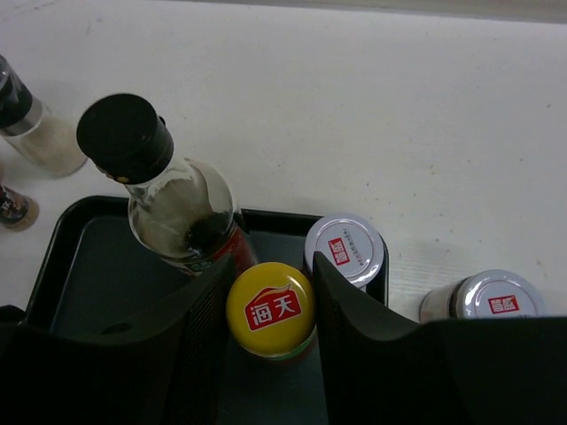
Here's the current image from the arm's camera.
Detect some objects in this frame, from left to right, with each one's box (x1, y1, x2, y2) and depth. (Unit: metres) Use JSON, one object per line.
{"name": "glass salt shaker", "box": [0, 56, 87, 177], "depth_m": 0.360}
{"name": "small spice bottle", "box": [0, 185, 39, 231], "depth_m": 0.367}
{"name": "black tray", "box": [27, 197, 327, 425], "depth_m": 0.365}
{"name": "glass bottle", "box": [77, 94, 257, 276], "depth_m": 0.179}
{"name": "small spice bottle", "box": [304, 212, 388, 305], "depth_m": 0.272}
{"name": "small spice bottle", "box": [420, 269, 546, 323], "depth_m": 0.256}

